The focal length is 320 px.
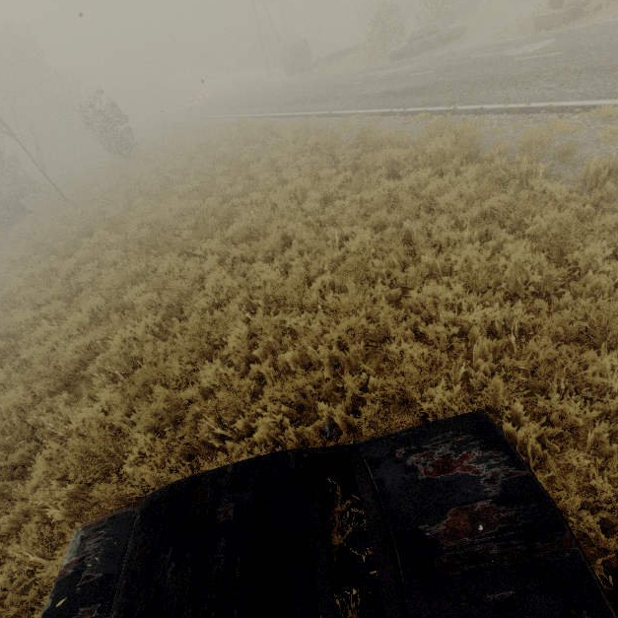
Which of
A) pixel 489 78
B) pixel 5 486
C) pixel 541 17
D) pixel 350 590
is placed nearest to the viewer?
pixel 350 590

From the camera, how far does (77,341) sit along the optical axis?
6.77m

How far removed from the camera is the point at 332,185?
844 centimetres

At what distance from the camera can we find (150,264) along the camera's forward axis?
29.0ft

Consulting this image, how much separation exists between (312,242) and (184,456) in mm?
4339

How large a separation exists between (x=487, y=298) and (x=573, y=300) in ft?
3.39

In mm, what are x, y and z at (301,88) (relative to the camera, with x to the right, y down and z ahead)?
(-570, -16299, 23383)

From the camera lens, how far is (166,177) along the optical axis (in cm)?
1589

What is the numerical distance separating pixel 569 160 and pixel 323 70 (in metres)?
27.4

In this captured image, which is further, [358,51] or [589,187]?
[358,51]

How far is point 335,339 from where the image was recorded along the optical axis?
4.24 meters

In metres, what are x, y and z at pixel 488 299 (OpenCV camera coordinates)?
(2.44, -0.13, 4.27)

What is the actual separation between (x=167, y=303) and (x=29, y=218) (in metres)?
20.5

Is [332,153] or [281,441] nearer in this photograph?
[281,441]

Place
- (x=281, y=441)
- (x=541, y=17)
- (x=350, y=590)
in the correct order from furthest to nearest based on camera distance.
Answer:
1. (x=541, y=17)
2. (x=281, y=441)
3. (x=350, y=590)

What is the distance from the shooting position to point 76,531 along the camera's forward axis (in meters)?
3.20

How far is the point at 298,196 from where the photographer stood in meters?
9.28

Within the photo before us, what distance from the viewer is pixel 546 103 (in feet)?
25.9

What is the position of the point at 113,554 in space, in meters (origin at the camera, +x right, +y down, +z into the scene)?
(-1.74, 2.19, 2.81)

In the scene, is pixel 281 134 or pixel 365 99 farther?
pixel 281 134

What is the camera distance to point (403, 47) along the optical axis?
62.7 ft
